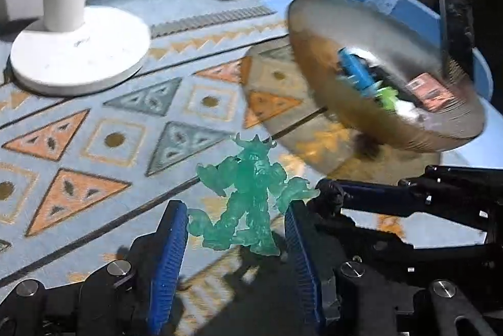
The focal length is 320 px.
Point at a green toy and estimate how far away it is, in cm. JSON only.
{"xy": [250, 170], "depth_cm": 12.9}
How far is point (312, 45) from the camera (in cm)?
38.9
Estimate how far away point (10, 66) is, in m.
0.269
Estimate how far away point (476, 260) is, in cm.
9.4
